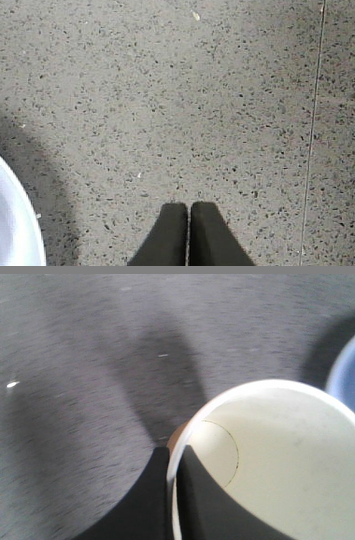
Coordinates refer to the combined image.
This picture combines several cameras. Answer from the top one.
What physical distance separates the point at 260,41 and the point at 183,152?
99 mm

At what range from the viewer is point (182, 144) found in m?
0.31

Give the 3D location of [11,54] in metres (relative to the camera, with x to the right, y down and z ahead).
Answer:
(-0.115, -0.054, 0.324)

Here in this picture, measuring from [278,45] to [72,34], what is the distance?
147 mm

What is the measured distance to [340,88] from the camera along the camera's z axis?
12.63 inches

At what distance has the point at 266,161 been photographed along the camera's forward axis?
0.31 metres

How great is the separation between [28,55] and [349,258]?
25.1cm

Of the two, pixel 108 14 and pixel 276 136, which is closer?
pixel 276 136

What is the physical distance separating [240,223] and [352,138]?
97 mm

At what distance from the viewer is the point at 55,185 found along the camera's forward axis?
300 millimetres

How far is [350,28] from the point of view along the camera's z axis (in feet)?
1.09

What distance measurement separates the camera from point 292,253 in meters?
0.29

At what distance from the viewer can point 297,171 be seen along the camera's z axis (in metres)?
0.30

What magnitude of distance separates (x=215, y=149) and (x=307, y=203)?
6.8 cm

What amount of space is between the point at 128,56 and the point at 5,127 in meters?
0.10

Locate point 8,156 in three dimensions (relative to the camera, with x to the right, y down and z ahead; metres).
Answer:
(-0.109, 0.015, 0.304)

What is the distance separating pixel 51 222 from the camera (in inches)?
11.56

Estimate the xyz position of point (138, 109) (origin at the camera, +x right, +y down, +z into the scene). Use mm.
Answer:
(-26, -16, 314)

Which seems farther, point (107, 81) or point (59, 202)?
point (107, 81)

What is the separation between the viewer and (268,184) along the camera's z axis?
0.992 feet
